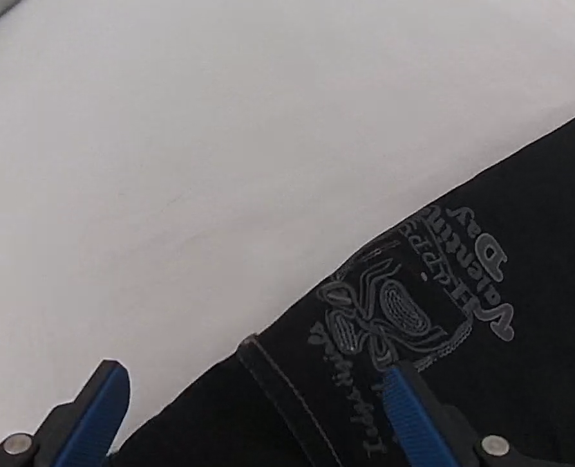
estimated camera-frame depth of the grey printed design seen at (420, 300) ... 7 in
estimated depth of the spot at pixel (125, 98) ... 11 in
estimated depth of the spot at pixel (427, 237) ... 7 in
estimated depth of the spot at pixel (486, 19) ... 11 in
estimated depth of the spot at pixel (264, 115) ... 10 in
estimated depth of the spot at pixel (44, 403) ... 7 in
